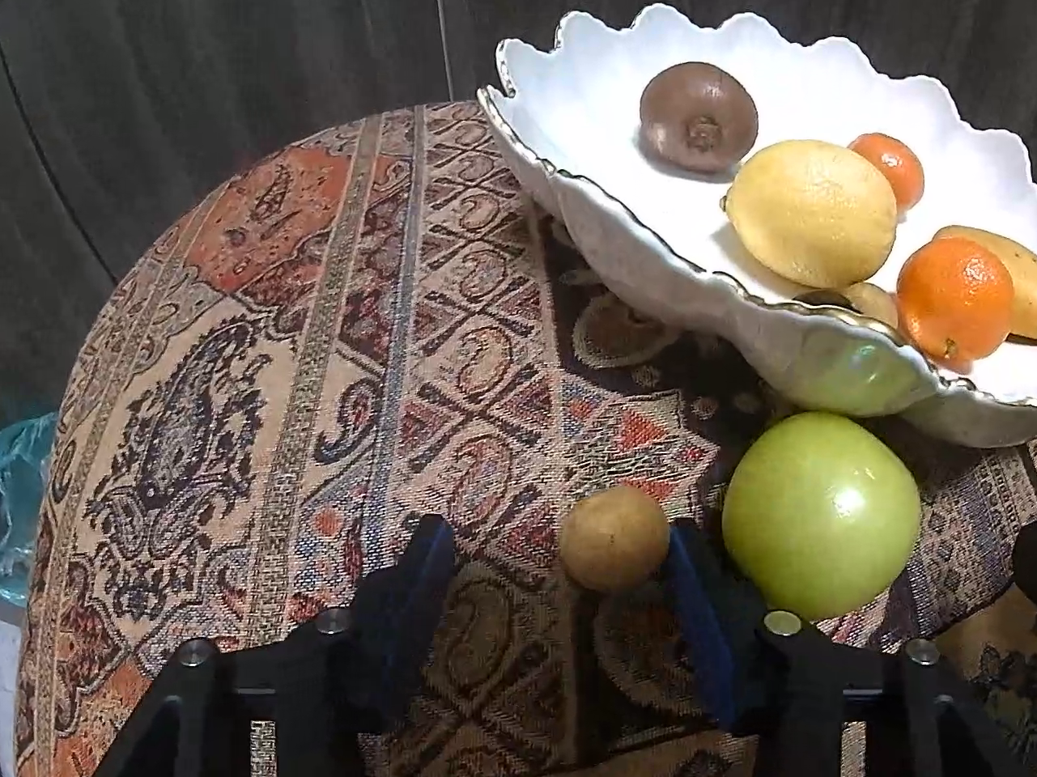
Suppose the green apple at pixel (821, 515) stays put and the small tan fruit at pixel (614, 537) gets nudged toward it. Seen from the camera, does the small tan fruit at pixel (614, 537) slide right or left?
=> right
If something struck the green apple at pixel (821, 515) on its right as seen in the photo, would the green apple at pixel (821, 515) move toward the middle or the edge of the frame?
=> the middle
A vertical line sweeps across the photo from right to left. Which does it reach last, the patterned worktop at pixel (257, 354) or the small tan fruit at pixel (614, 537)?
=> the patterned worktop
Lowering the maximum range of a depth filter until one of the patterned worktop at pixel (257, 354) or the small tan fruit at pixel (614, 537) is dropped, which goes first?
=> the patterned worktop
